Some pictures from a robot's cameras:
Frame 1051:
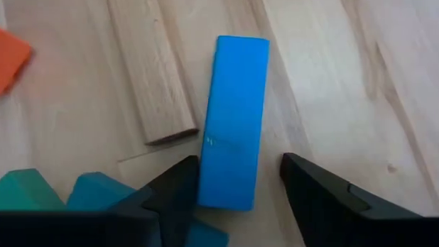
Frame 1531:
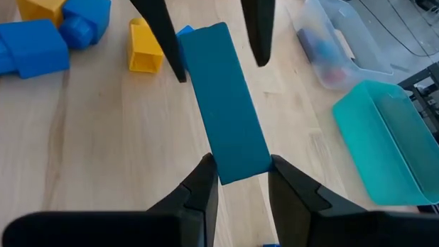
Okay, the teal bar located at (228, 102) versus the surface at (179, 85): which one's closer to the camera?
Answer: I'd say the teal bar located at (228, 102).
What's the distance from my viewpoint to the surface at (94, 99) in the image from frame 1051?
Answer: The camera is 10.9 centimetres from the surface at (94, 99) in the image from frame 1051.
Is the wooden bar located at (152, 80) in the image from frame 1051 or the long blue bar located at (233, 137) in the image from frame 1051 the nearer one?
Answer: the long blue bar
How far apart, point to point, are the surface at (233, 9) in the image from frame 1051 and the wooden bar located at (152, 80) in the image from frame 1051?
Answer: It comes to 5.1 centimetres.
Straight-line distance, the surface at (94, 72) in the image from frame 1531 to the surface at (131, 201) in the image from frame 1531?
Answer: 13.3 centimetres
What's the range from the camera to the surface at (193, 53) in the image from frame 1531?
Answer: Looks like 10.6 centimetres.
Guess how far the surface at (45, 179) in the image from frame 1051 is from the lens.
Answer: 10.5 centimetres or so.
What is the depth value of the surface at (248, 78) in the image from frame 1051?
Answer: I'd say 8.9 centimetres.
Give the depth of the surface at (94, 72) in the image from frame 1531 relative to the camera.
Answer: Roughly 23.1 centimetres from the viewpoint.
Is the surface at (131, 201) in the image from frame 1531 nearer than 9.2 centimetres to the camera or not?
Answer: No
